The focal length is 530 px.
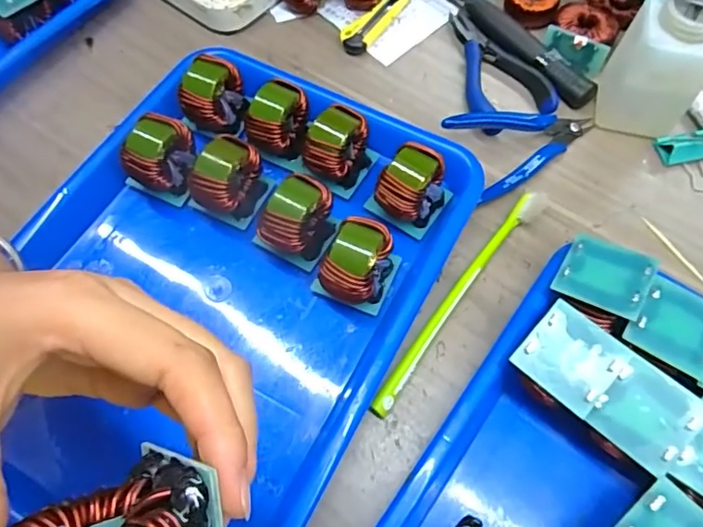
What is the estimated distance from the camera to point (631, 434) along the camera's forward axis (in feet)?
0.886

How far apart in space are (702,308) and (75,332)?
1.010ft

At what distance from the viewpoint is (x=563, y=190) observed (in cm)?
39.2

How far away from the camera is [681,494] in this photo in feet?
0.835

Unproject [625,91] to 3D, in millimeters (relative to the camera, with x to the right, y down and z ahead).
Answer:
(198, -124, 381)

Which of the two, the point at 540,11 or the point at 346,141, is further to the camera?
the point at 540,11

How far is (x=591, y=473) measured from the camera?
0.297m

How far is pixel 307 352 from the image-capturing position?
334 millimetres

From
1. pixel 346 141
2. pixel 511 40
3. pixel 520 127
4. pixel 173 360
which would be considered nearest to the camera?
pixel 173 360

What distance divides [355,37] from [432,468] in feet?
1.116

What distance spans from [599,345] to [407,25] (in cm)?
32.7

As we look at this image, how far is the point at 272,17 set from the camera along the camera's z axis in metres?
0.470

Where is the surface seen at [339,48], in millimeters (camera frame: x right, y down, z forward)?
(-11, -184, 452)

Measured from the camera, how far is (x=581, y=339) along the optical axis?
0.283 meters

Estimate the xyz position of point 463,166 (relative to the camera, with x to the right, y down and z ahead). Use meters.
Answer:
(0.077, -0.066, 0.363)

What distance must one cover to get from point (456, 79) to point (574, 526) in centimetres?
33.5

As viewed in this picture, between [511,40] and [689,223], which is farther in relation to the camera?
[511,40]

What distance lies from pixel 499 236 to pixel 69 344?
29.2cm

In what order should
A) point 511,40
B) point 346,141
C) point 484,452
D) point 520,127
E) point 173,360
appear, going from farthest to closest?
point 511,40
point 520,127
point 346,141
point 484,452
point 173,360

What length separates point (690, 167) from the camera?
396 millimetres

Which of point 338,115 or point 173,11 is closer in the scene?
point 338,115

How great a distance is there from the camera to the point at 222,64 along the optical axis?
0.374 meters

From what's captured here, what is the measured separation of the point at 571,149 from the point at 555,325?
179mm
